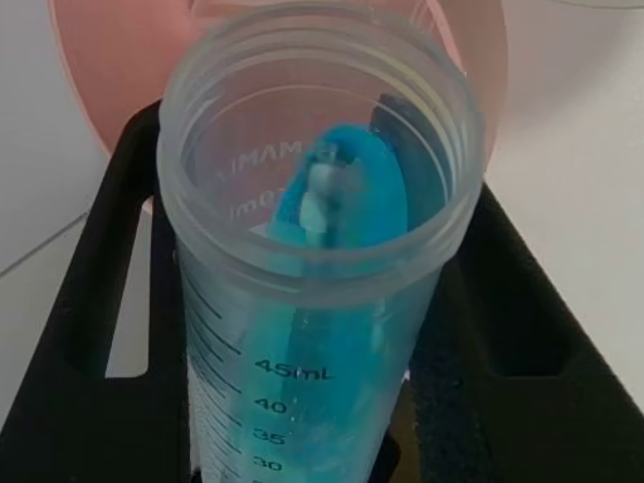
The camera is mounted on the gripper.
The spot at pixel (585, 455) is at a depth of 7 cm.
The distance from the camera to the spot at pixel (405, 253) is 9 cm.
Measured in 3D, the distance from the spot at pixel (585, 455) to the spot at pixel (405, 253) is 3 cm.
